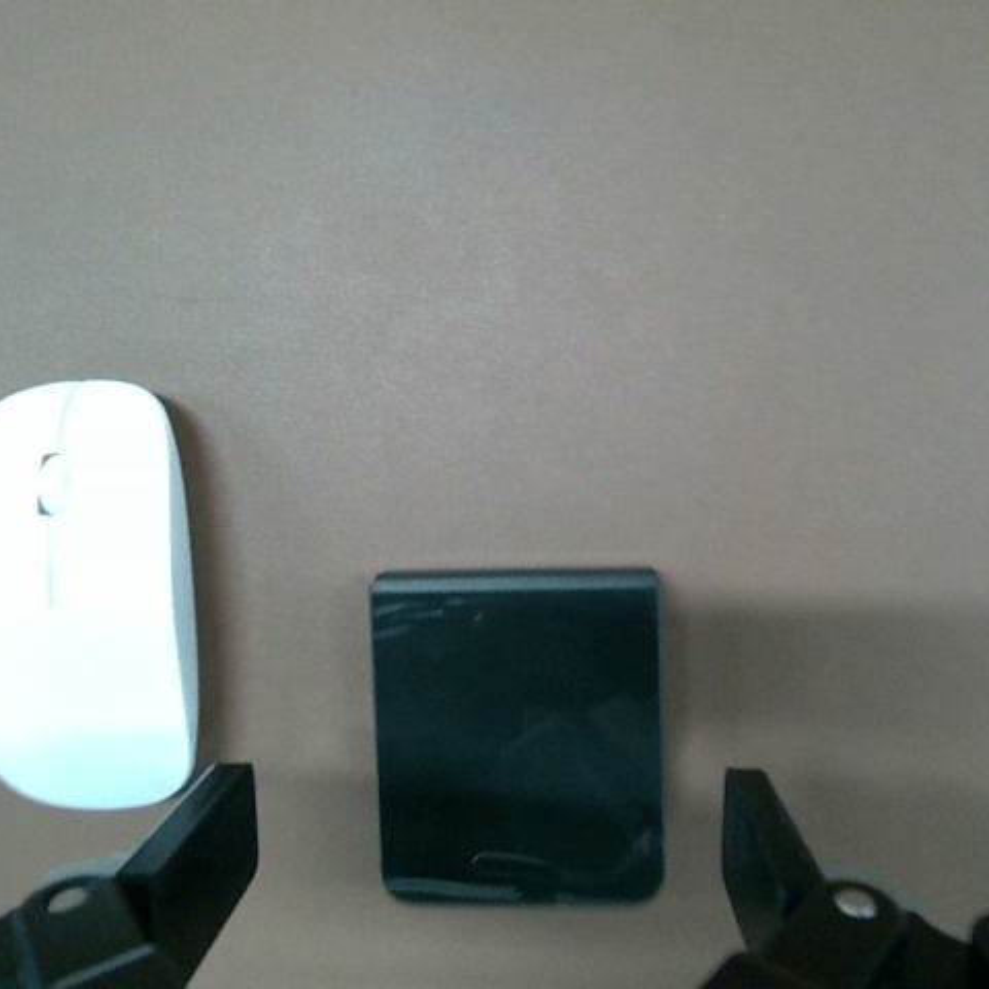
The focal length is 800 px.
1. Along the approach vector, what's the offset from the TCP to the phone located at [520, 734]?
3.2 cm
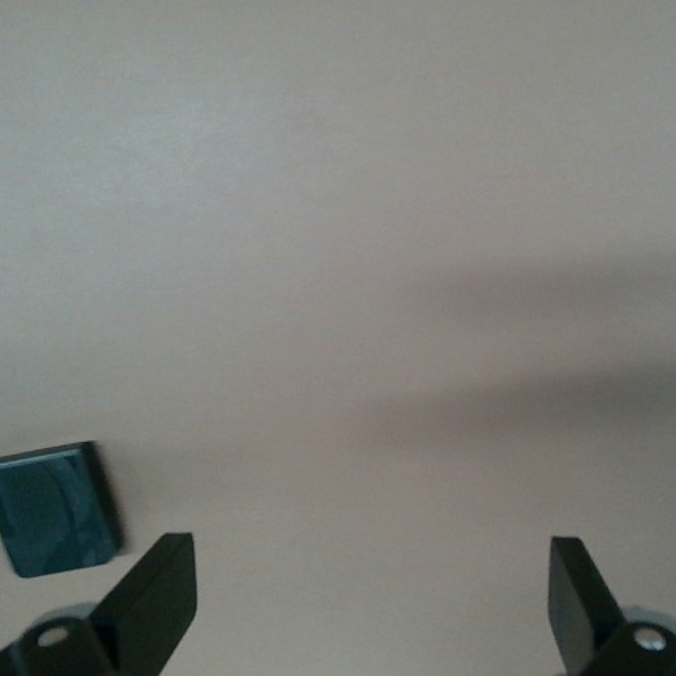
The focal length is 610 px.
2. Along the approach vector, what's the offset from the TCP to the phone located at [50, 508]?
22.6 cm
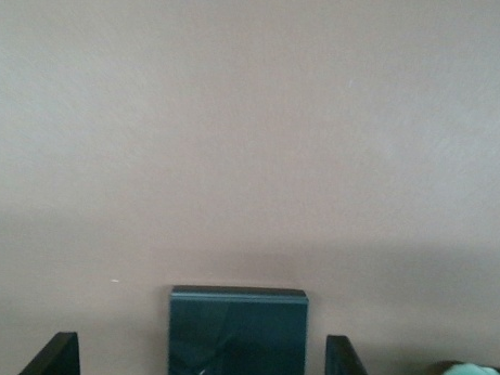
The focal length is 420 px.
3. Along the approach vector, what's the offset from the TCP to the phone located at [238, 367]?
5.0 cm
